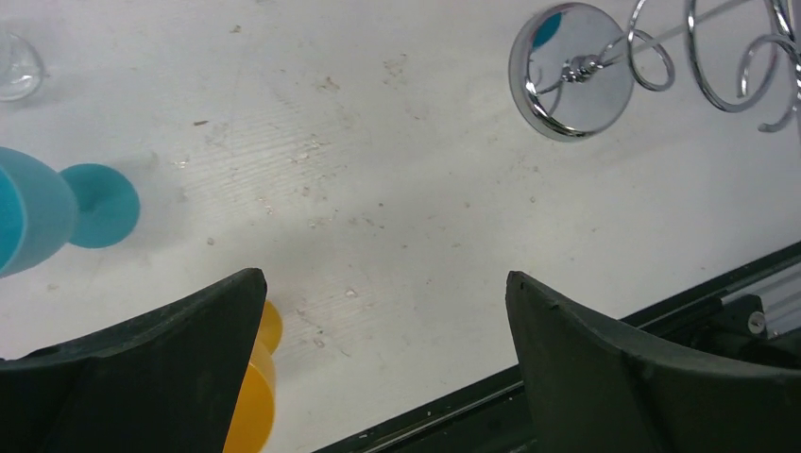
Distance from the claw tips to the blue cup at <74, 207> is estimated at 24.0 centimetres.
